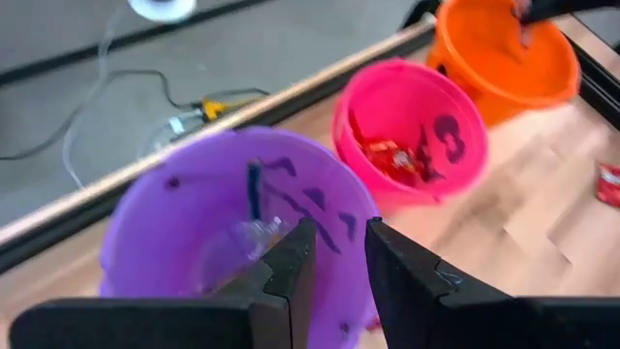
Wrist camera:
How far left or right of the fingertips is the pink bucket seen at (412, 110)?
For the pink bucket seen at (412, 110): 10.3 centimetres to the right.

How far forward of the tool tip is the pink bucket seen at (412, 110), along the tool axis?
Around 27.0 centimetres forward.

